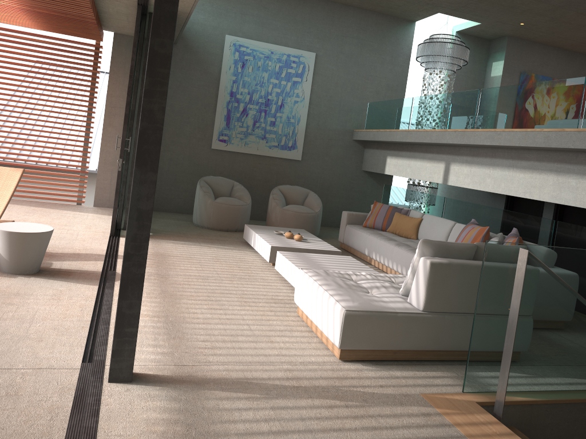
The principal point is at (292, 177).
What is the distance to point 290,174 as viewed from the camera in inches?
380

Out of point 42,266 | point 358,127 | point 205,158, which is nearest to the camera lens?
point 42,266

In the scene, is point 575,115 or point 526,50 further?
point 526,50

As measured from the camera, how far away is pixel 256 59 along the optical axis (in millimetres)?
9229

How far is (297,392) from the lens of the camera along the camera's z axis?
2.89 m

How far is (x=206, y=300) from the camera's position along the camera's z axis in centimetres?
434

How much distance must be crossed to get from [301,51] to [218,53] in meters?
1.55

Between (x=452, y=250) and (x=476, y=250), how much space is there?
9.7 inches

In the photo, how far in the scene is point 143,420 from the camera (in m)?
2.40

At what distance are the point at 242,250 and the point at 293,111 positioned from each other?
3.72 meters

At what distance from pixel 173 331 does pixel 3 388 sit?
1.18 metres

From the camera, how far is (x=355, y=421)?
2.66m

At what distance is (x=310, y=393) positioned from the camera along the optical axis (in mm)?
2899

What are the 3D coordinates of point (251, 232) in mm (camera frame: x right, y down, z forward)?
(-560, 746, 6824)

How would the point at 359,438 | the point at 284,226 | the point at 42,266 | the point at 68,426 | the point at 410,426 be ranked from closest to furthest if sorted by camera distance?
1. the point at 68,426
2. the point at 359,438
3. the point at 410,426
4. the point at 42,266
5. the point at 284,226

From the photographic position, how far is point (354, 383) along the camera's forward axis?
3106 mm

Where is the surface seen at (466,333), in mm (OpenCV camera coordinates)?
(1246, 1127, 3639)

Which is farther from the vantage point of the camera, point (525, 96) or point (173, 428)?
point (525, 96)

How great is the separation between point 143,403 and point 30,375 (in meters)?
0.68

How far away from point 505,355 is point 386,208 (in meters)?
4.48

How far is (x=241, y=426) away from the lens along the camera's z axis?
247cm

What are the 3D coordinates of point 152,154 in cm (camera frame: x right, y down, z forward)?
(-74, -12, 267)

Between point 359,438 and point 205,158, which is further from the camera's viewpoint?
point 205,158
